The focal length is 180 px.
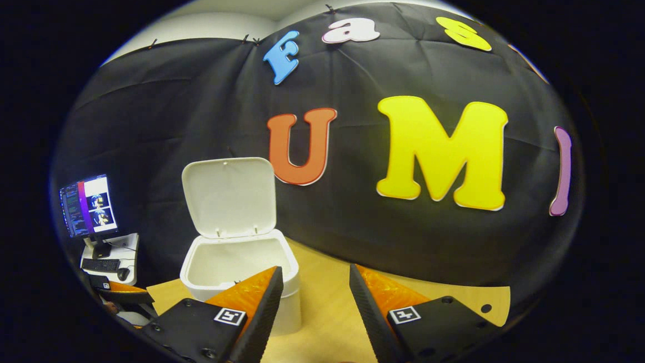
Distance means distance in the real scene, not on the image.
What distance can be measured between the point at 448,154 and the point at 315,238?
530 millimetres

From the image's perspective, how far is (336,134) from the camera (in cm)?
50.2

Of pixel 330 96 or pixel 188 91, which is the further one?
pixel 188 91

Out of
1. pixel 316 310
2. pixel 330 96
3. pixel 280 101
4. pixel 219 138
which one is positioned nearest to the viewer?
pixel 316 310

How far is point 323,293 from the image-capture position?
44.9 centimetres

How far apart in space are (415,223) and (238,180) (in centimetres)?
44.6

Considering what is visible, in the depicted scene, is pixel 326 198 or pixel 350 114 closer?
pixel 350 114

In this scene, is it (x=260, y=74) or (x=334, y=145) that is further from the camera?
(x=260, y=74)

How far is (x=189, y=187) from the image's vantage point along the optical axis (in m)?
0.30

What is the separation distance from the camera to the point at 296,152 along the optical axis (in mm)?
591

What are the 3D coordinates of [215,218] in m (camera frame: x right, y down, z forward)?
(-0.239, 0.090, 0.338)

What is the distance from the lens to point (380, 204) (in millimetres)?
460

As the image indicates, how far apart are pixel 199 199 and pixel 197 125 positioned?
2.108 ft

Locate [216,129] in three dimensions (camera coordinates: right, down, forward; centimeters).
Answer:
(-53.6, -31.6, 75.9)

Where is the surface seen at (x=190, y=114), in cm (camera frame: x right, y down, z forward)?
(-66.6, -40.5, 65.6)

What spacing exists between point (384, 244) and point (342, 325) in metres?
0.30

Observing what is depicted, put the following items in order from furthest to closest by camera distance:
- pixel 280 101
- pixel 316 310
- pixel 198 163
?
1. pixel 280 101
2. pixel 316 310
3. pixel 198 163

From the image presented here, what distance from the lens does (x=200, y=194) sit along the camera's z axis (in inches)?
12.34

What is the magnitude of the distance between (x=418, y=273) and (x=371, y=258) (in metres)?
0.17

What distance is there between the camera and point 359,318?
33.7cm

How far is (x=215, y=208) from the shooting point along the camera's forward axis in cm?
33.5

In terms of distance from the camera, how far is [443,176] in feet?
1.17

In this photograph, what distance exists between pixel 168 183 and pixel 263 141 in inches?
24.04
